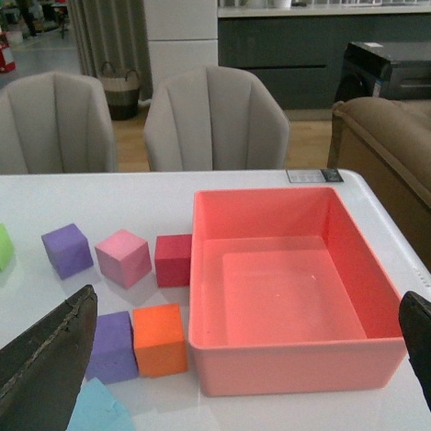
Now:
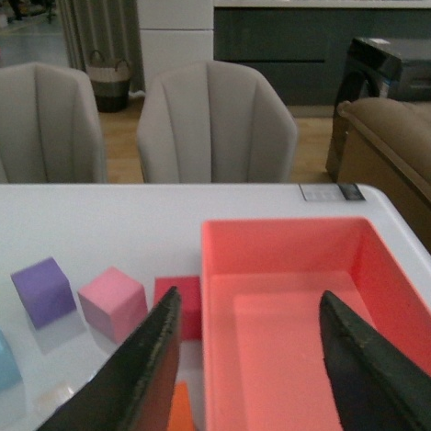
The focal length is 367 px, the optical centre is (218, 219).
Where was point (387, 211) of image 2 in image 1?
[362, 191]
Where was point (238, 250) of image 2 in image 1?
[226, 217]
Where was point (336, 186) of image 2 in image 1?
[319, 170]
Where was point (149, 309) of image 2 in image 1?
[152, 260]
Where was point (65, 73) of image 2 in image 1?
[80, 79]
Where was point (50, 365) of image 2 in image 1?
hidden
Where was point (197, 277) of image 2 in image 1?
[190, 235]
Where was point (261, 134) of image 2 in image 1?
[256, 130]
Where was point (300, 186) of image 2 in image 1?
[287, 171]
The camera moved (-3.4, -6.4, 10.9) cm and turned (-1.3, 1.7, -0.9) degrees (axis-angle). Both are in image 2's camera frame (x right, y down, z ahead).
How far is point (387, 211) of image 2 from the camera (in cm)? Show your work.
In image 1: (362, 191)
Lens distortion: small
With the camera's turn undone = (362, 191) rotated by (1.3, -1.7, 0.9) degrees = (350, 185)
Shift in x = 350 − 387 = -37 px
Pixels from centre = 350 − 218 = 132 px
Depth = (focal length × move right − pixels from centre × move ahead) ÷ shift = (367 × (-3.4) − 132 × 10.9) ÷ (-37) = (-1247.8 − 1438.8) ÷ (-37) = -2686.6 ÷ (-37) = 72.6 cm
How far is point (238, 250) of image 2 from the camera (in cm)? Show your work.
In image 1: (226, 217)
Lens distortion: small
With the camera's turn undone = (226, 217) rotated by (1.3, -1.7, 0.9) degrees = (215, 209)
Shift in y = 209 − 250 = -41 px
Pixels from centre = 209 − 219 = -10 px
Depth = (focal length × move down − pixels from centre × move ahead) ÷ shift = (367 × (-6.4) − (-10) × 10.9) ÷ (-41) = (-2348.8 − (-109)) ÷ (-41) = -2239.8 ÷ (-41) = 54.6 cm
